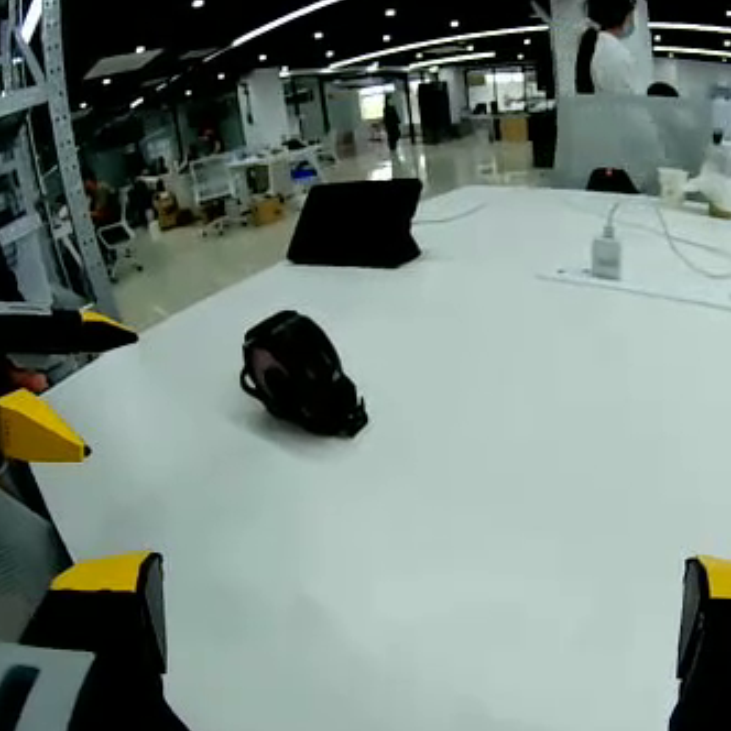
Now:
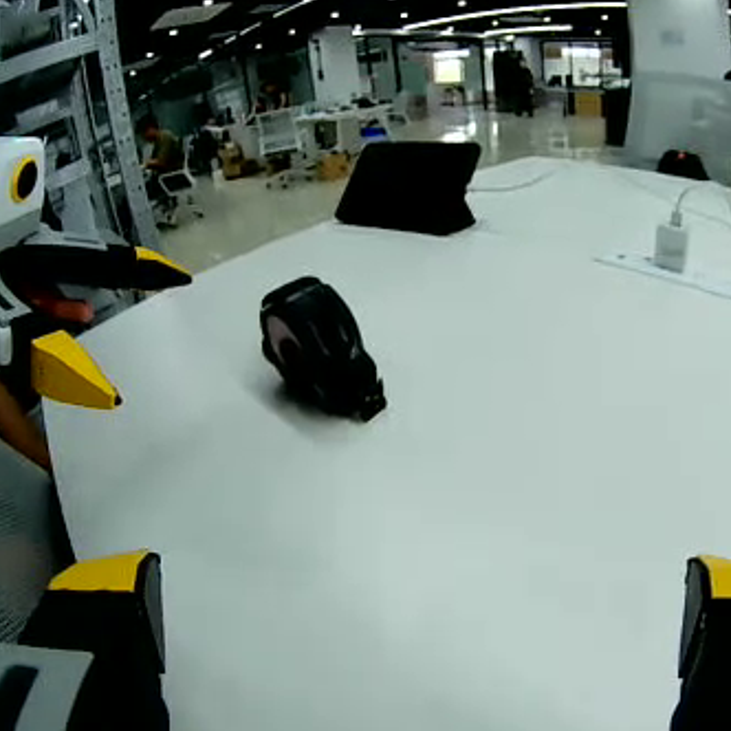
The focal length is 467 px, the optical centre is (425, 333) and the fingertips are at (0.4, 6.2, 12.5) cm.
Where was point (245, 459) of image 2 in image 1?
[236, 487]
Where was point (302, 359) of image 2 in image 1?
[289, 386]
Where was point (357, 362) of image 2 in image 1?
[339, 384]
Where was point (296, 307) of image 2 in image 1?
[280, 338]
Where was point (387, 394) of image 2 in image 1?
[368, 411]
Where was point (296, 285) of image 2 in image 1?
[276, 318]
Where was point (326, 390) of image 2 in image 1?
[313, 412]
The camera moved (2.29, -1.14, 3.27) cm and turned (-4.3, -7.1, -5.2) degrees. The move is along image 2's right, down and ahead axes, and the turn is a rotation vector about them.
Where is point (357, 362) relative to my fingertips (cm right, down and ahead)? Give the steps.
Same point in image 1: (339, 384)
Lens distortion: small
With the camera's turn undone = (339, 384) rotated by (4.3, 7.1, 5.2) degrees = (395, 343)
Parallax in x = 395 - 357 = 38 px
Pixels from centre = 395 - 425 = -30 px
Depth = (focal length * move right - pixels from centre * move ahead) / parallax = (467 * 2.29 - (-30) * 3.27) / 38 = (1069.43 - (-98.1)) / 38 = 1167.53 / 38 = 30.7 cm
Right of the camera = (x - centre x) * depth / focal length = (357 - 425) * 30.7 / 467 = -4.5 cm
Down from the camera = (y - centre y) * depth / focal length = (362 - 333) * 30.7 / 467 = 1.9 cm
Offset = (right, down, depth) - fingertips = (-4.5, 1.9, 30.7) - (0.4, 6.2, 12.5) = (-4.9, -4.3, 18.2) cm
Would closing now pinch that exact spot? no
